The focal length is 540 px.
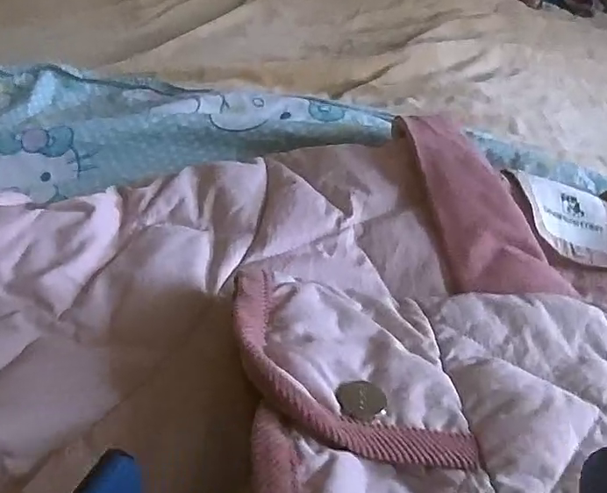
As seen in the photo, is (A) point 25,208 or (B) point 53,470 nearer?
(B) point 53,470

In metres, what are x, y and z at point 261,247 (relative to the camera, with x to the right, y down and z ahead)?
(-0.019, 0.000, 0.244)

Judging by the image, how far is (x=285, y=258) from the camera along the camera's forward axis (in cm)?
24.3

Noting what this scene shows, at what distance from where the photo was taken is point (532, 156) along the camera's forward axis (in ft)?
1.331

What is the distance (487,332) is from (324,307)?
67 mm

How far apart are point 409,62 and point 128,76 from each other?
29.0 centimetres

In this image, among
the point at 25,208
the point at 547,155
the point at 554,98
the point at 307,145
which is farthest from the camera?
the point at 554,98

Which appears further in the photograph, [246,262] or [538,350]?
[246,262]

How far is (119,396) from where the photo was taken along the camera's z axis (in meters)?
0.175

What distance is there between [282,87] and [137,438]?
0.354 m

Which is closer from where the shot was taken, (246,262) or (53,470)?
(53,470)

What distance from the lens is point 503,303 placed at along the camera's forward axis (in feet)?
0.716

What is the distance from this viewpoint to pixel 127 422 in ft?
0.553

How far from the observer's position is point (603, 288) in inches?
11.73

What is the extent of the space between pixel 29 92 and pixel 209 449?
346mm

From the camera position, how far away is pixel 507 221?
0.277 m

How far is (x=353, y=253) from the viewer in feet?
0.841

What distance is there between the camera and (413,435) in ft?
0.506

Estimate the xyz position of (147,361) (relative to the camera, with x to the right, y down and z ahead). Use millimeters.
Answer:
(-57, 41, 189)

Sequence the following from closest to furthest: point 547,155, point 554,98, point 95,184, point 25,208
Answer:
point 25,208
point 95,184
point 547,155
point 554,98

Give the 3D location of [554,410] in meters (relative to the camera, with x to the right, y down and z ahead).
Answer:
(0.089, 0.057, 0.171)

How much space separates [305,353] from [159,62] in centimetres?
38.0

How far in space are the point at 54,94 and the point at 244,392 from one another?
322mm
